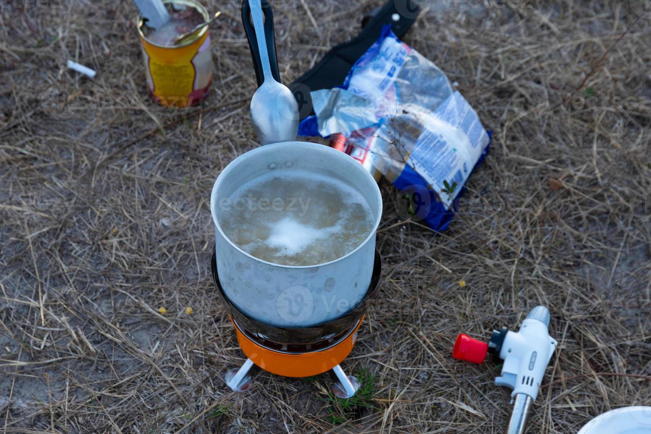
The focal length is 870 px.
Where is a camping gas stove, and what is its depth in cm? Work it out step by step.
Location: (297, 343)
Edges: (242, 348), (356, 338)
Size in the image = sqrt((356 - 242)**2 + (348 - 338)**2) = 114 px
Real size ~ 10.9 cm
Distance = focal length * real size / size in the image = 870 * 10.9 / 114 = 83.2 cm
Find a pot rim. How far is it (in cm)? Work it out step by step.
Location: (289, 147)
Edges: (213, 190), (381, 196)
Size in the image = sqrt((381 - 213)**2 + (196 - 190)**2) = 168 px
Real size ~ 15.0 cm
Distance = focal length * real size / size in the image = 870 * 15.0 / 168 = 77.7 cm
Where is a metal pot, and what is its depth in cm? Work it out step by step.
Location: (291, 281)
Edges: (293, 142), (295, 327)
Size in the image = sqrt((295 - 293)**2 + (327 - 142)**2) = 185 px
Real size ~ 15.8 cm
Distance = focal length * real size / size in the image = 870 * 15.8 / 185 = 74.3 cm
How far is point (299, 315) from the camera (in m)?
0.74
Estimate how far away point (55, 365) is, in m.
0.92
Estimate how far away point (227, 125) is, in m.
1.15
